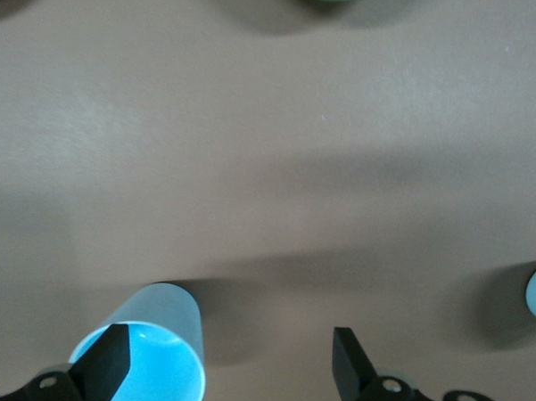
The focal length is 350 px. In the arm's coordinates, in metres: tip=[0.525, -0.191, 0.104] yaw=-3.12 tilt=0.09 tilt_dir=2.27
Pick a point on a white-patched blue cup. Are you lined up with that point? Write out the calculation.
White-patched blue cup: at (162, 389)
Going straight down, the gripper lands at: (232, 273)
Error right in the picture ≈ -0.049 m
Error up in the picture ≈ -0.066 m
Picture right, in the arm's axes = (cos(yaw), sin(yaw)) = (cos(-3.12), sin(-3.12)) = (-1.000, -0.022)
Picture up, in the arm's axes = (-sin(yaw), cos(yaw)) = (0.022, -1.000)
Move = error right * picture right + error up * picture up = -0.049 * (-1.000, -0.022) + (-0.066) * (0.022, -1.000) = (0.048, 0.067) m
Goal = tip + move = (0.525, -0.191) + (0.048, 0.067) = (0.573, -0.124) m
Distance to move = sqrt(0.048^2 + 0.067^2) = 0.082 m
Lined up (within 0.02 m)? 0.082 >= 0.02, so no
